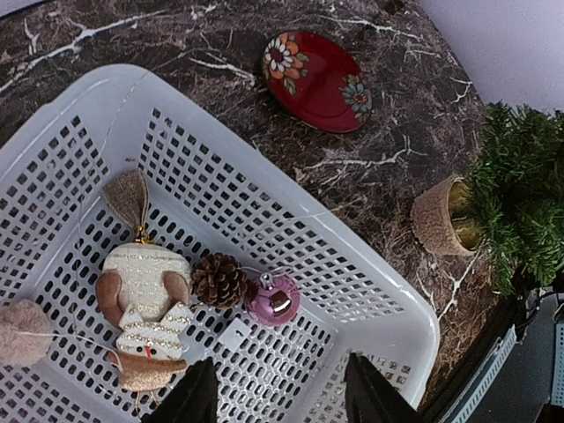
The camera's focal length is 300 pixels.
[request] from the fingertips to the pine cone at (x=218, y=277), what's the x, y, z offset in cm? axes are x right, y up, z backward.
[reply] [-4.6, 0.5, -13.3]
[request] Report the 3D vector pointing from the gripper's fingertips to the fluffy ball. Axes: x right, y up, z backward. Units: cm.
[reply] [-18.8, -2.3, -6.9]
